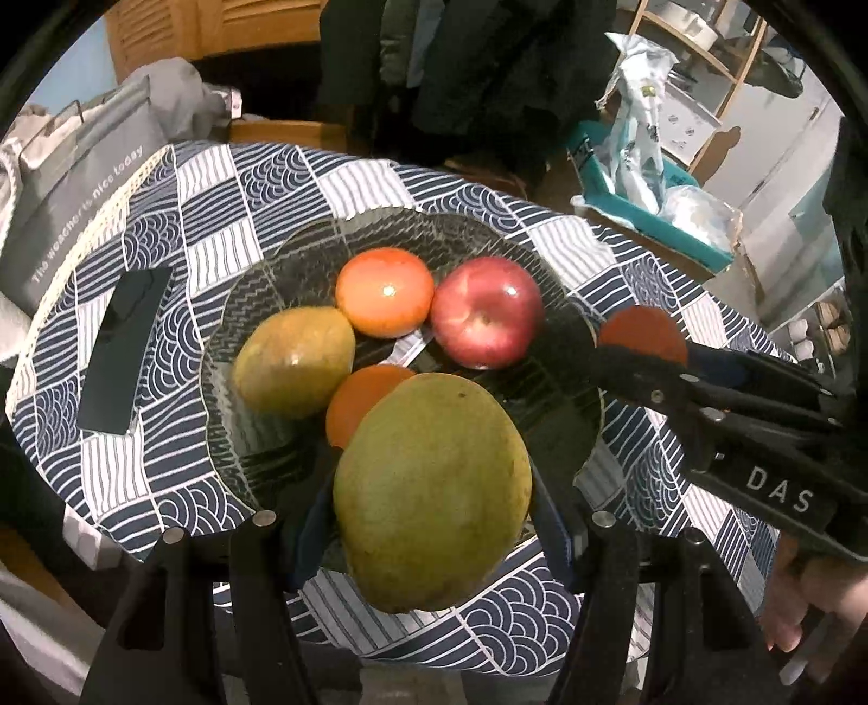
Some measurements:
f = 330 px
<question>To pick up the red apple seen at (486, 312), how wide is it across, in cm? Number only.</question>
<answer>6.6</answer>
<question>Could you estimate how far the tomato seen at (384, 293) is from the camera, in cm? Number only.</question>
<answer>19.9</answer>
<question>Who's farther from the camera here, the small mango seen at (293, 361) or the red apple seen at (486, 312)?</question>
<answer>red apple</answer>
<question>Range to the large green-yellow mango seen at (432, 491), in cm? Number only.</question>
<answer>7.7</answer>
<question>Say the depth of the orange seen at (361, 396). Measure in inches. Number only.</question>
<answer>6.5</answer>
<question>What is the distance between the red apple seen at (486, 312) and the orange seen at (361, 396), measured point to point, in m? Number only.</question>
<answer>0.085</answer>
